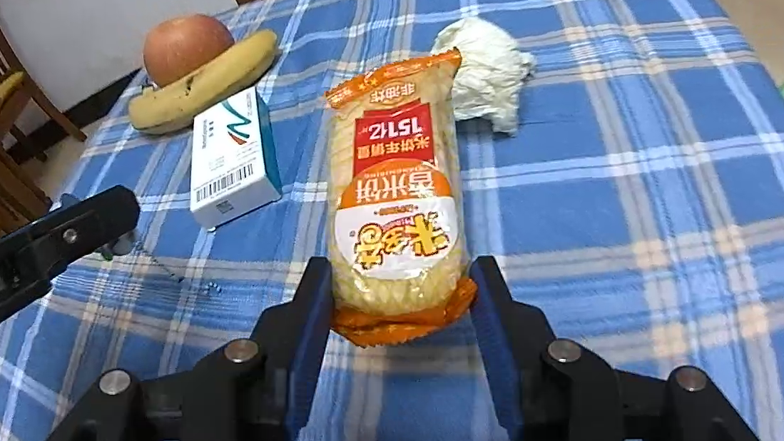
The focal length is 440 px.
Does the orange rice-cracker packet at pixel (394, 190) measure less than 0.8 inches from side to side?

no

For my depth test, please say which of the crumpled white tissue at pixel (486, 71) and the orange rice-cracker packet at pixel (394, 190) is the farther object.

Of the crumpled white tissue at pixel (486, 71) and the orange rice-cracker packet at pixel (394, 190), the camera is farther from the crumpled white tissue.

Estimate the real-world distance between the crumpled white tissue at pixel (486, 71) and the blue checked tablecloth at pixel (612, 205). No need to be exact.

Measured in 3D, the distance from the crumpled white tissue at pixel (486, 71) to the blue checked tablecloth at pixel (612, 205) is 3 inches.

